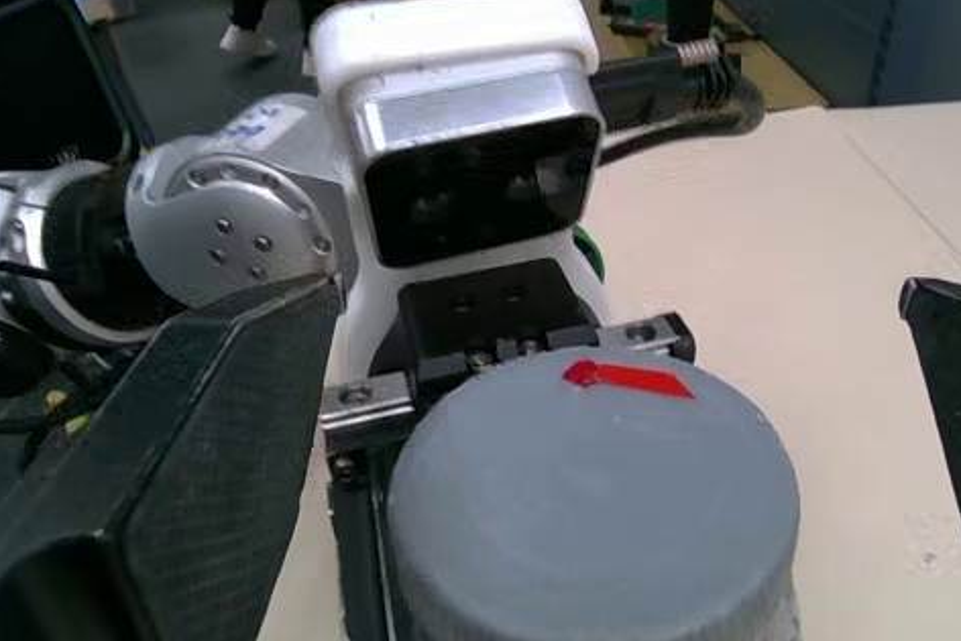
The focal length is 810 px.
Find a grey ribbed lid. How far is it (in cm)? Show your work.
Pixel: (593, 538)
Edges: (391, 527), (797, 527)
Size in the image = 797 − 391 = 406 px
True size ≈ 4.1 cm
Distance = focal length × true size ÷ size in the image = 810 × 4.1 ÷ 406 = 8.2 cm
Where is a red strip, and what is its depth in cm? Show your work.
Pixel: (585, 375)
Edges: (567, 370), (682, 384)
Size in the image = √((682 − 567)² + (384 − 370)²) = 116 px
True size ≈ 1.4 cm
Distance = focal length × true size ÷ size in the image = 810 × 1.4 ÷ 116 = 9.8 cm
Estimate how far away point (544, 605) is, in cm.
7.1
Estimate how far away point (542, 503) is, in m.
0.079
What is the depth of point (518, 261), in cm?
16.1
